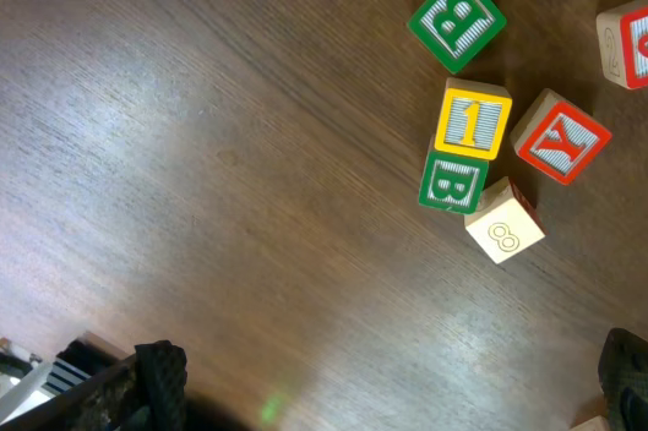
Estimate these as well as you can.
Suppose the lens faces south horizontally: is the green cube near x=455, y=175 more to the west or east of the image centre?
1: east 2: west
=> 2
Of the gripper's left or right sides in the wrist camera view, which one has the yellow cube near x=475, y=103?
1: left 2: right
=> 2
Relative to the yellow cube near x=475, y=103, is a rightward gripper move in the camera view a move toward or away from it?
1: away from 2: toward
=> 2
